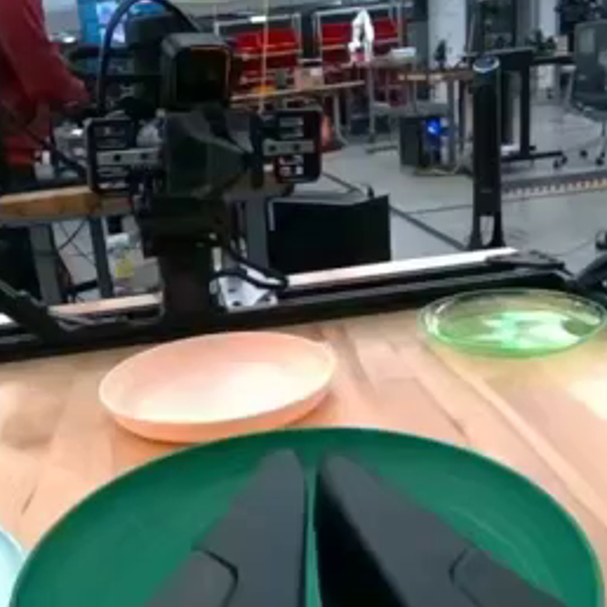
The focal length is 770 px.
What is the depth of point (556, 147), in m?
4.592
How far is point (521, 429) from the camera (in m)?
0.497
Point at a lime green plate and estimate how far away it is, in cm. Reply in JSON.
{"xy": [507, 323], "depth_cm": 68.2}
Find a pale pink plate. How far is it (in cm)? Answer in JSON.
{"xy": [219, 384], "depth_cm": 62.9}
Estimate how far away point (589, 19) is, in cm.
441.2
